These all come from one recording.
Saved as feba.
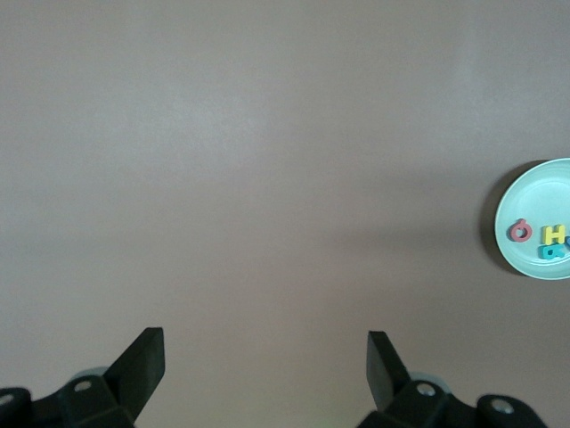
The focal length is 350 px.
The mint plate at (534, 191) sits 55.9 centimeters from the camera.
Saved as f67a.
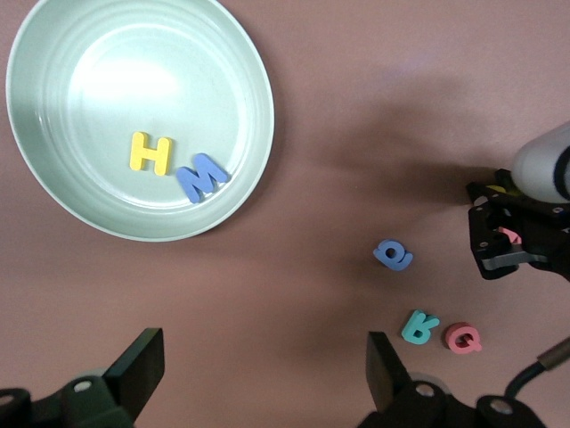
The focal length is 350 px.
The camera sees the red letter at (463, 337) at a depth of 35.4 centimeters.
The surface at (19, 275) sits 31.9 centimeters from the camera.
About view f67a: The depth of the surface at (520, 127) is 29.8 centimeters.
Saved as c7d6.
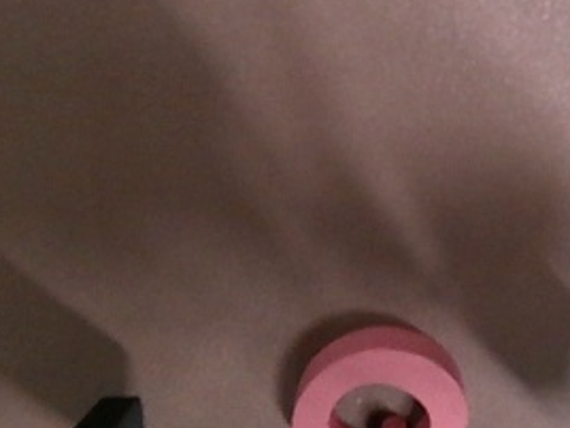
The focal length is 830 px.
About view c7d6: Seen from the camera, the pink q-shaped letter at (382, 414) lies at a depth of 16.0 centimeters.
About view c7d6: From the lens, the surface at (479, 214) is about 14.3 centimeters away.
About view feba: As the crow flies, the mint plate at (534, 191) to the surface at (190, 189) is 57.1 centimeters.
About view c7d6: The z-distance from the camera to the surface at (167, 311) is 15.4 centimeters.
